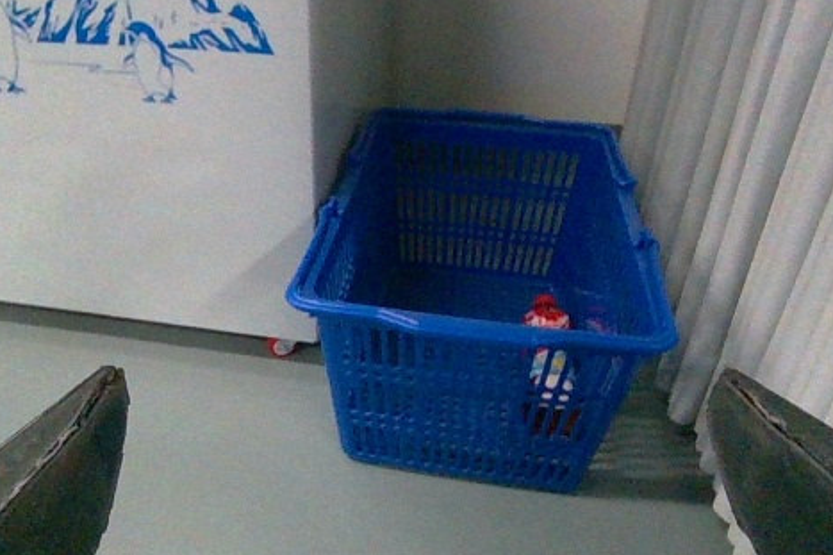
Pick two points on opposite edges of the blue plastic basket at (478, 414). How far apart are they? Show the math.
Actual span ≈ 33.6 cm
Opposite edges: (294, 276), (674, 319)
Span in the image = √((674 - 294)² + (319 - 276)²) = 382 px
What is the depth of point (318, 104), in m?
0.72
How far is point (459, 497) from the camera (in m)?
0.75
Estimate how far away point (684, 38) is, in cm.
83.5
